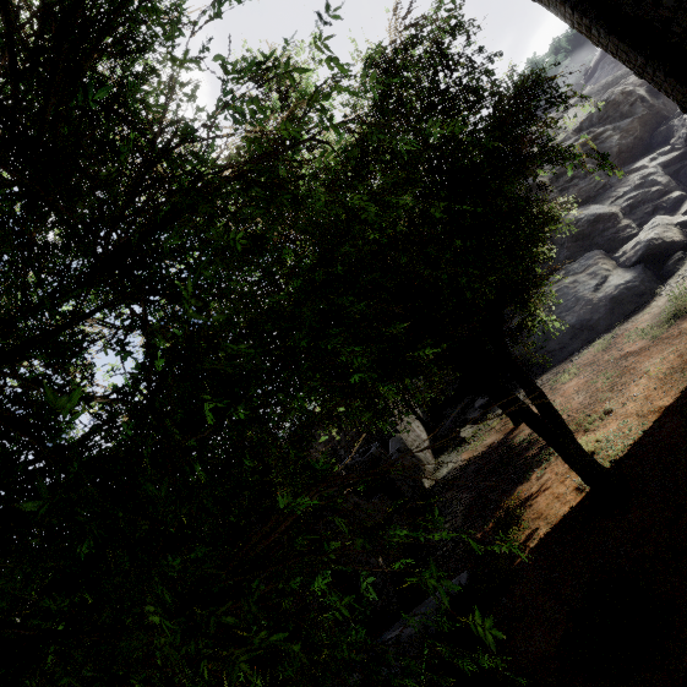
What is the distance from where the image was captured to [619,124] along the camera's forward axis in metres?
24.2

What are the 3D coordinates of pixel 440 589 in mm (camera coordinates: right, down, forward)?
(306, 784, 1223)

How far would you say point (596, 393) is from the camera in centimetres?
1331

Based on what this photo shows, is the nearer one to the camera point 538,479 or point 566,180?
point 538,479

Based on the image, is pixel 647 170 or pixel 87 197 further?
pixel 647 170

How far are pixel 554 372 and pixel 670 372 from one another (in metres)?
8.23

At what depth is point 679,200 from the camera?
20.6 meters

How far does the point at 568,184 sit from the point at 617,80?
2803 centimetres

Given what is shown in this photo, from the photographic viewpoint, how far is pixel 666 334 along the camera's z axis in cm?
1338

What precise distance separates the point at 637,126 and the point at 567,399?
19643 mm

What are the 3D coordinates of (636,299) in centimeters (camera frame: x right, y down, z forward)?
(1312, -193, 1812)

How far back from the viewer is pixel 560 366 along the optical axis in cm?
1930

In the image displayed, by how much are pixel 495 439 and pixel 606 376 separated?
5.12 m

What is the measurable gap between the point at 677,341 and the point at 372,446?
10787 mm

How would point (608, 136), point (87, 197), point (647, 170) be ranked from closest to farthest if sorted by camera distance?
point (87, 197) → point (647, 170) → point (608, 136)

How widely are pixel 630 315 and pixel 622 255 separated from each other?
366 centimetres

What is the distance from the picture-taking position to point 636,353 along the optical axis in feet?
45.4

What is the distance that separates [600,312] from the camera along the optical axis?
62.2ft

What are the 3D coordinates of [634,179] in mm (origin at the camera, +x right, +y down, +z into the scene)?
(15904, -8914, 22325)

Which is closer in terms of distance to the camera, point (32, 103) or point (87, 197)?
point (87, 197)

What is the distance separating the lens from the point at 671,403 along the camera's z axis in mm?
9729

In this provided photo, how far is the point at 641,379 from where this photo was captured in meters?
11.9

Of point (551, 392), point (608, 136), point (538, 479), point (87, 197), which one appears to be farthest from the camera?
point (608, 136)
